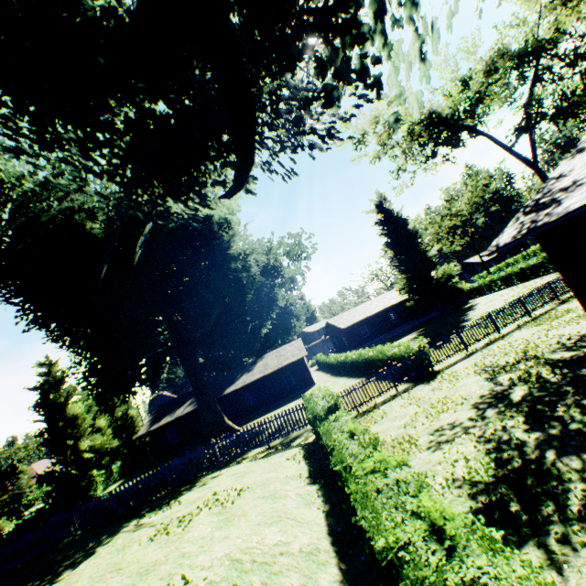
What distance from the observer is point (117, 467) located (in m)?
34.4

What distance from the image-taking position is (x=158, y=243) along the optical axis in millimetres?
24344

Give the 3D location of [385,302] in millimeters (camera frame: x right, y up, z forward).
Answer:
(14172, -1481, 45125)

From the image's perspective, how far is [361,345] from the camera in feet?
139

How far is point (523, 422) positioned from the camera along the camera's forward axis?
784cm

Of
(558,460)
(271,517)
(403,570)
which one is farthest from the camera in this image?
(271,517)

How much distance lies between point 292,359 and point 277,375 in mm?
2771

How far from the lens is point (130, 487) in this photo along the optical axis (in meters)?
13.9

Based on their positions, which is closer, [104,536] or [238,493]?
[238,493]

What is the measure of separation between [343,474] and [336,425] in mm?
3458

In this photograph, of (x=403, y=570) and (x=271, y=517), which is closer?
(x=403, y=570)

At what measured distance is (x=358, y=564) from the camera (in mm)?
5816

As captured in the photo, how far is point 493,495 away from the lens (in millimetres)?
5945

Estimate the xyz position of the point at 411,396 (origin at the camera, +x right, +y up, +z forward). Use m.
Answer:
(5.80, -5.03, 14.32)

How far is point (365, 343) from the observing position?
139ft

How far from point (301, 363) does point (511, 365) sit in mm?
24615

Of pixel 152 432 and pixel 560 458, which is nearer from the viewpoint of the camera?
pixel 560 458

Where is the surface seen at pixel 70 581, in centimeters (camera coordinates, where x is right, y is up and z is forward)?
(-534, -691, 701)

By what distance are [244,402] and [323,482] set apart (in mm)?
26740

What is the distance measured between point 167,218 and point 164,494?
12.7 m

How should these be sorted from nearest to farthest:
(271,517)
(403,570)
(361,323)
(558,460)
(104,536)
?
1. (403,570)
2. (558,460)
3. (271,517)
4. (104,536)
5. (361,323)

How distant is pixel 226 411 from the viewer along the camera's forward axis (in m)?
34.2

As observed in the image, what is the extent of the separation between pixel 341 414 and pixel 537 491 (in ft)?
18.3
